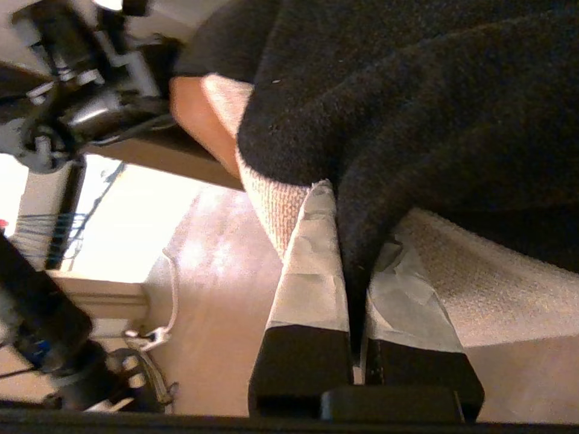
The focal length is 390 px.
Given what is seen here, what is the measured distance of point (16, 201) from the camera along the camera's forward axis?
9.345 feet

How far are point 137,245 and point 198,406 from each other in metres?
0.93

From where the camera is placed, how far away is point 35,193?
2913 millimetres

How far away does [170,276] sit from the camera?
1.47m

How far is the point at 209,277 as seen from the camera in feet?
4.10

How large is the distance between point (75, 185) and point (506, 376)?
126.71 inches

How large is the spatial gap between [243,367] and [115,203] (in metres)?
1.62

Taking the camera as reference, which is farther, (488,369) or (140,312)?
(140,312)

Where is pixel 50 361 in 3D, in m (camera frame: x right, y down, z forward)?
(-0.329, 0.200, 0.550)

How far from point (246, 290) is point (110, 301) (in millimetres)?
669

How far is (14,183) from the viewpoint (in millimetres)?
2837

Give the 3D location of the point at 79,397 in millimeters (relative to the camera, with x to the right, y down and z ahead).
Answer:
(-300, 259, 567)

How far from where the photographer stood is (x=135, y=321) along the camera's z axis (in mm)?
1492

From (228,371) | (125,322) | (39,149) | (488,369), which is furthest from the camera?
(125,322)

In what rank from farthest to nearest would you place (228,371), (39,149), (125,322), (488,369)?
(125,322)
(228,371)
(488,369)
(39,149)

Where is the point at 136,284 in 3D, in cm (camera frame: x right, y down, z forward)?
(-61.4, 27.2, 160.2)

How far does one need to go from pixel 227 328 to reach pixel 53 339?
602 mm

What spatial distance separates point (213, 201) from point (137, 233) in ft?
2.34

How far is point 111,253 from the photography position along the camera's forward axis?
83.35 inches

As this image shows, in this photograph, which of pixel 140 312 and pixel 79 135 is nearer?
pixel 79 135

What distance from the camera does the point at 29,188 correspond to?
289.0 cm

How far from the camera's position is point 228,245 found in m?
1.21

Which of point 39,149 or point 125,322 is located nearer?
point 39,149
